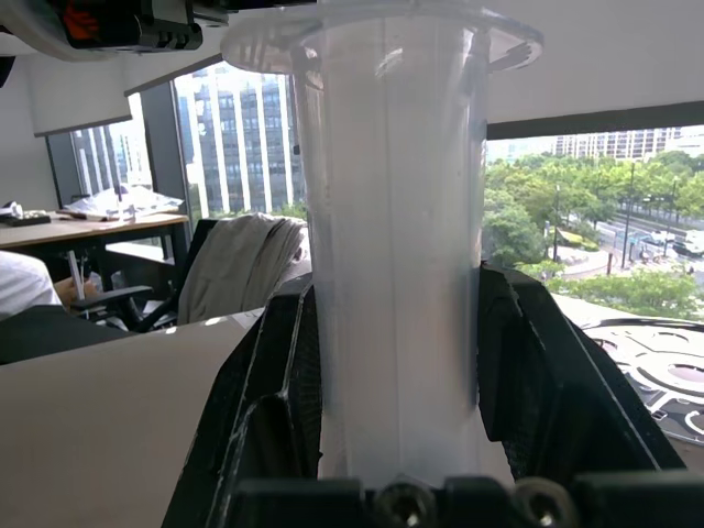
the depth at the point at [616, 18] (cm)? Roughly 51.1 cm
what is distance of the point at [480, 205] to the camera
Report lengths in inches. Roughly 3.2 in
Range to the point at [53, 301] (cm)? Roughly 105.5 cm
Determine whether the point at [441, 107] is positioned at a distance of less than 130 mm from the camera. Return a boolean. True
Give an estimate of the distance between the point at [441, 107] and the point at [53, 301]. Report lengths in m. Roughly 1.230 m
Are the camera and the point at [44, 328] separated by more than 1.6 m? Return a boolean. False
